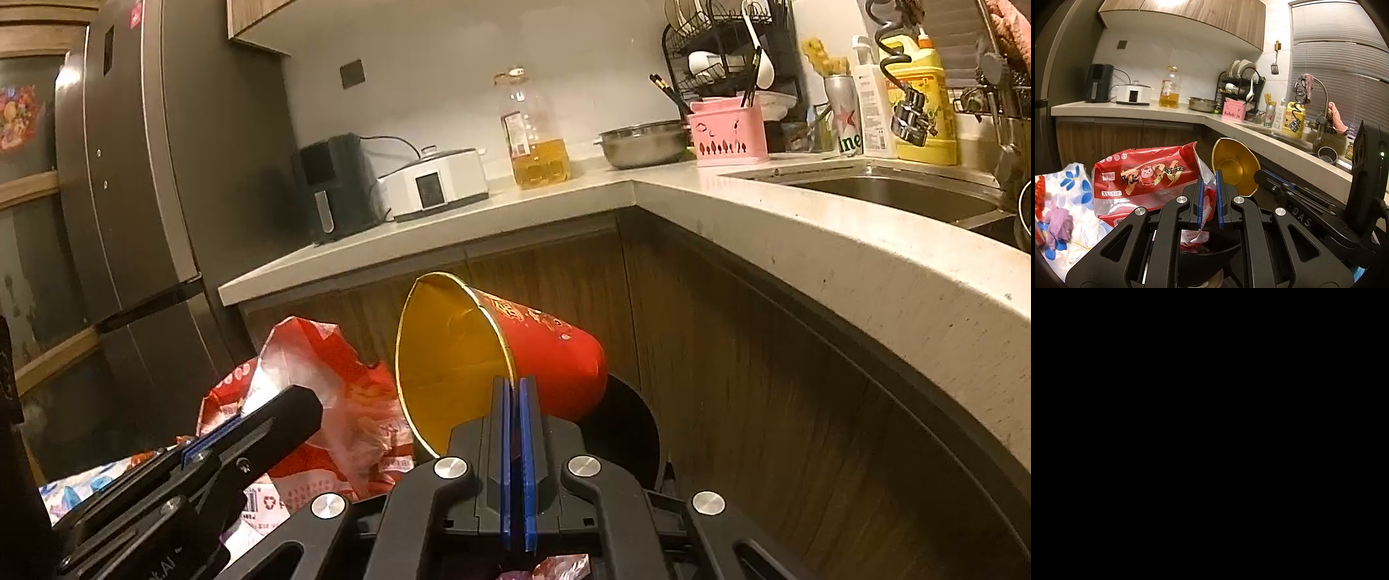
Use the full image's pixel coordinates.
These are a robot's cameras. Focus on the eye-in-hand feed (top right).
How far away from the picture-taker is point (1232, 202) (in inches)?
3.01

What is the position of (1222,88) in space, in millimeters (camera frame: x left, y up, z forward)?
(-127, 536, 1300)

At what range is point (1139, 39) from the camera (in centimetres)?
84.5

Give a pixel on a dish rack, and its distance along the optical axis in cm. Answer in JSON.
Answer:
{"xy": [1240, 86], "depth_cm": 106.2}

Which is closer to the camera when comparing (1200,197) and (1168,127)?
(1200,197)

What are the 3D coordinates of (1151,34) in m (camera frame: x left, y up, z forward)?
(0.549, 1.000, 0.877)

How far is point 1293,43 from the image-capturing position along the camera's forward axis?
0.764m

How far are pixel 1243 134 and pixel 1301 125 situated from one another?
0.537 m

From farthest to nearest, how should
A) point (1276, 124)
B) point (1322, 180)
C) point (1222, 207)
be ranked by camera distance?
point (1276, 124)
point (1322, 180)
point (1222, 207)

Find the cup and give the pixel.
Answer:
(1234, 168)

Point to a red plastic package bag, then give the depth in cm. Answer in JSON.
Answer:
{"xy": [1141, 177], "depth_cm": 12.8}

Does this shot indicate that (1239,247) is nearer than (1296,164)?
Yes

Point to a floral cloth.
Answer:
[1077, 199]

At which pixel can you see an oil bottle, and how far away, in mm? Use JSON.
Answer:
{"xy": [1169, 88], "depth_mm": 942}

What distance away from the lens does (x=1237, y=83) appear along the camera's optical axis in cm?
109.7

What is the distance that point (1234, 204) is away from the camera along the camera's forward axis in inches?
2.94

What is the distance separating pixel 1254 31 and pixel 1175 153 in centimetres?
141.5

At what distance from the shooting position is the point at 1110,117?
549mm

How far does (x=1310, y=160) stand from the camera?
241 mm

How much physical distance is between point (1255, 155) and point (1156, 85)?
1.064 metres

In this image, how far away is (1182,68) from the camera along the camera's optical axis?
113.5 centimetres

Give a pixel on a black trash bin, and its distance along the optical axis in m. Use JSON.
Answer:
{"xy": [1212, 254], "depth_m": 0.109}

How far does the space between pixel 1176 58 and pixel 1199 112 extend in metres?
0.616
